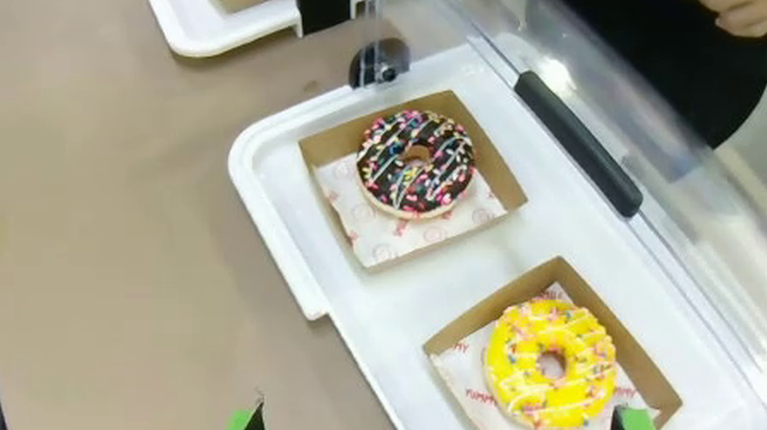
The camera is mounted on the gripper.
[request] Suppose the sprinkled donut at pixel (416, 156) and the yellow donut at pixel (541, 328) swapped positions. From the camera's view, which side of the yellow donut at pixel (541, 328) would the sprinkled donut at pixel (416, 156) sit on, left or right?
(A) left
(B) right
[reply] (B) right
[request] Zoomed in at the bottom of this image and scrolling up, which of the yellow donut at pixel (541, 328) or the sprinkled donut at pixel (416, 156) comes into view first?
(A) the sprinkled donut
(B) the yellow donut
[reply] (B) the yellow donut
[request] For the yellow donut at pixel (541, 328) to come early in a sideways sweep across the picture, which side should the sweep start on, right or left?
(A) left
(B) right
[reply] (B) right
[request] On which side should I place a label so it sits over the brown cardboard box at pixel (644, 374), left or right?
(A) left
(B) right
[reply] (B) right
